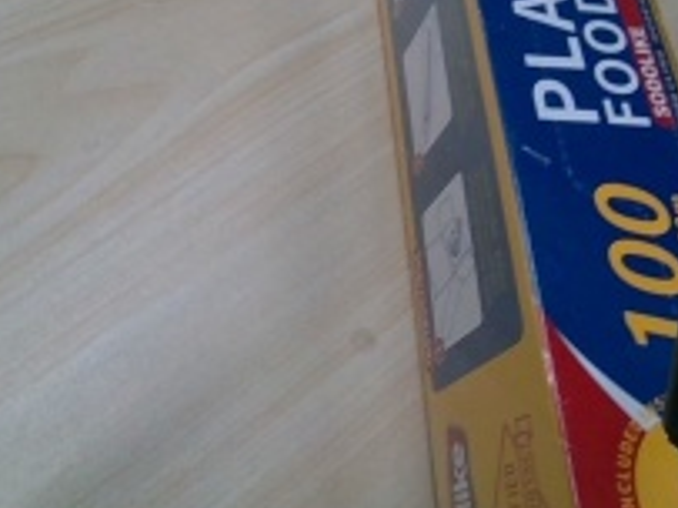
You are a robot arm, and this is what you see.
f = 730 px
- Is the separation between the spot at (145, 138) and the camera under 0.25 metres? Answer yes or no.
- yes
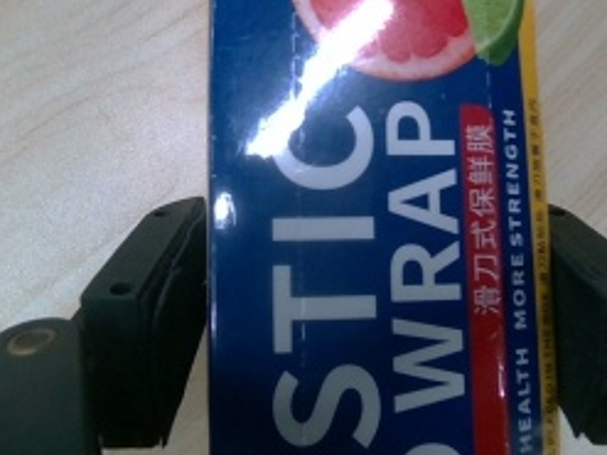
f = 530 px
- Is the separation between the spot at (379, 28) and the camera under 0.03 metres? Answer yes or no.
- no
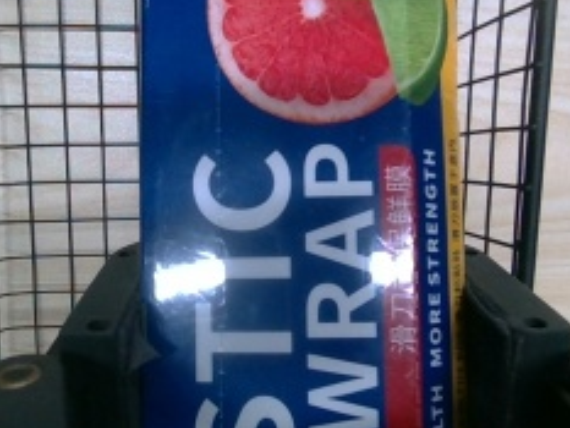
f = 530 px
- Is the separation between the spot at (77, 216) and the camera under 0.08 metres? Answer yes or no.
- no
